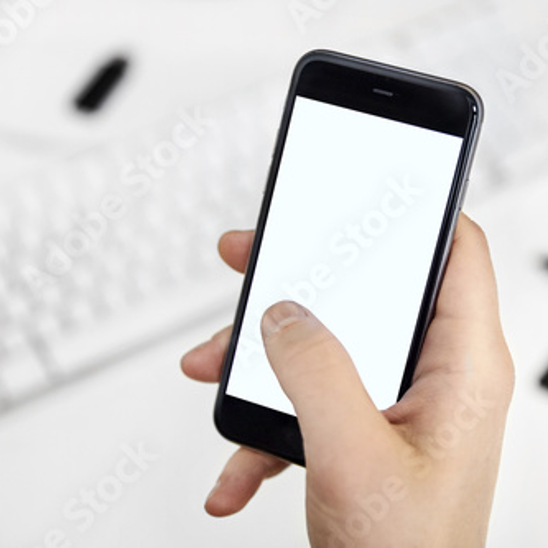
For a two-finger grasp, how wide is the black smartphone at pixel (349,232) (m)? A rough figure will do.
0.06 m.
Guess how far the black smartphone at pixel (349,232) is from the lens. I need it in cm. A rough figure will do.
39 cm.
